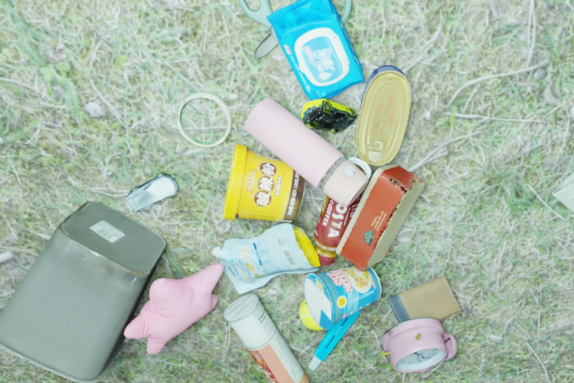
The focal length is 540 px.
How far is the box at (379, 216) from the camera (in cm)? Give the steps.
Opposite edges: (404, 169), (352, 264)
Actual size ≈ 17.5 cm
Apparent size = √((404 − 352)² + (264 − 169)²) = 108 px
Distance from the camera = focal length × actual size ÷ apparent size = 540 × 17.5 ÷ 108 = 87.5 cm
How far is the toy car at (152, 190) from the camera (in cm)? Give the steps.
Opposite edges: (128, 205), (175, 180)
Actual size ≈ 8.9 cm
Apparent size = √((175 − 128)² + (205 − 180)²) = 53 px
Distance from the camera = focal length × actual size ÷ apparent size = 540 × 8.9 ÷ 53 = 90.7 cm
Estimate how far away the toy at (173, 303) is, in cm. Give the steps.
Opposite edges: (127, 338), (220, 264)
Actual size ≈ 20.3 cm
Apparent size = √((220 − 127)² + (338 − 264)²) = 119 px
Distance from the camera = focal length × actual size ÷ apparent size = 540 × 20.3 ÷ 119 = 92.1 cm
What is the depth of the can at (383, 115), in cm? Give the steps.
Opposite edges: (393, 66), (374, 166)
Actual size ≈ 15.6 cm
Apparent size = √((393 − 374)² + (166 − 66)²) = 102 px
Distance from the camera = focal length × actual size ÷ apparent size = 540 × 15.6 ÷ 102 = 82.6 cm
